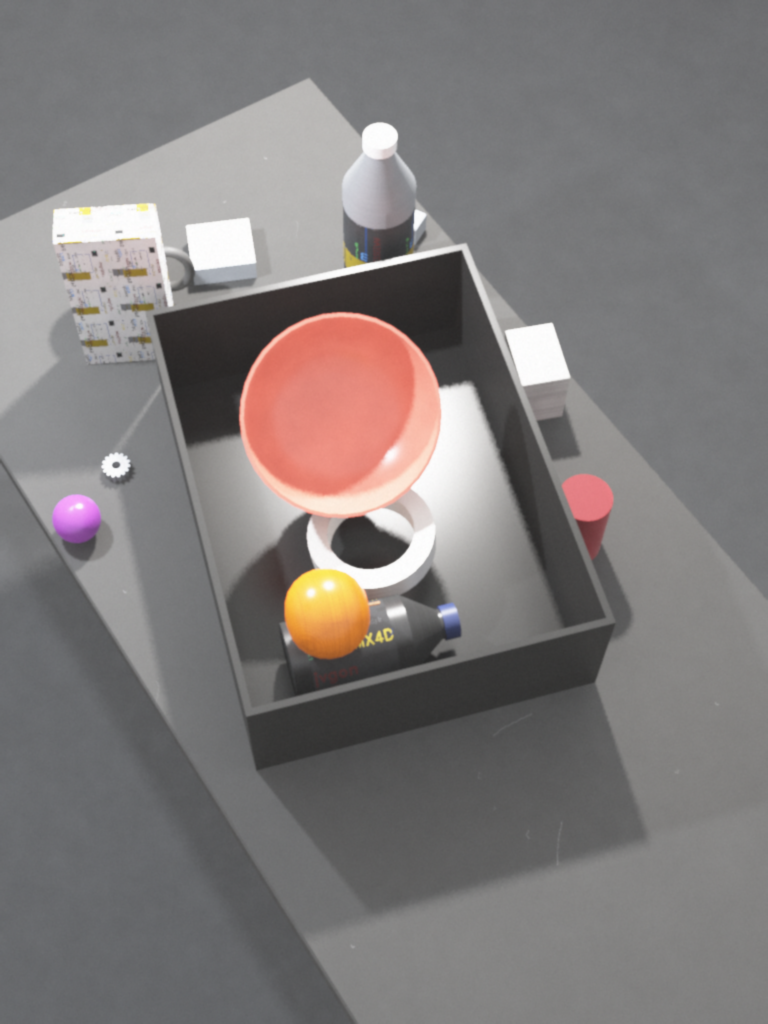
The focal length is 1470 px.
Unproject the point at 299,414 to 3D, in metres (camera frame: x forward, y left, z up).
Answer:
(1.282, 0.074, 0.085)

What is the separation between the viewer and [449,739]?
124.2 cm

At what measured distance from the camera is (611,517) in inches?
53.18

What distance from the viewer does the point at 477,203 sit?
8.065 feet

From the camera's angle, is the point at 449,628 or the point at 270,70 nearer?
the point at 449,628

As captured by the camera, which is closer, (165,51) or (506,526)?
(506,526)

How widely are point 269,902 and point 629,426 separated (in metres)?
0.894

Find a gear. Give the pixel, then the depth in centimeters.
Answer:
[116,463], 136.7 centimeters

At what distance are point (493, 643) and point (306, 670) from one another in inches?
7.00

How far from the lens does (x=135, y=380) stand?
1.420 metres

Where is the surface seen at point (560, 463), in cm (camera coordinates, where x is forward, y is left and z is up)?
(137.9, -16.5, 4.5)

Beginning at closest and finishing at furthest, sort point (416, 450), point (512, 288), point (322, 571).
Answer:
point (322, 571) < point (416, 450) < point (512, 288)

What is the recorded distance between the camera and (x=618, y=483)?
136.9 centimetres

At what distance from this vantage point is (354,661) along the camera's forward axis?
1.211 m

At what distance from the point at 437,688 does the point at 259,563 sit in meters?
0.229

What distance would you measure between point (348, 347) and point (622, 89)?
4.986 ft

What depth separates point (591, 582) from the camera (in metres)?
1.186

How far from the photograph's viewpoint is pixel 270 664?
1.271m

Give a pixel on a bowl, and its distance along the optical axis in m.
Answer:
(341, 415), 1.289 m
